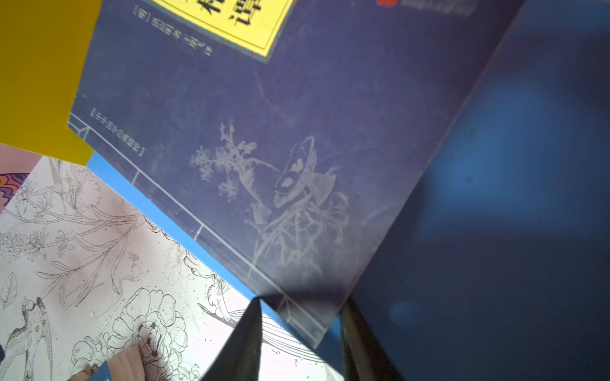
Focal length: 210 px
For horizontal alignment with the stationary gripper, must the yellow label be moved to the left? (Y/N)
=> N
Looking at the image, is the shelved navy book to the left or to the right of the gripper's fingertips?
=> left
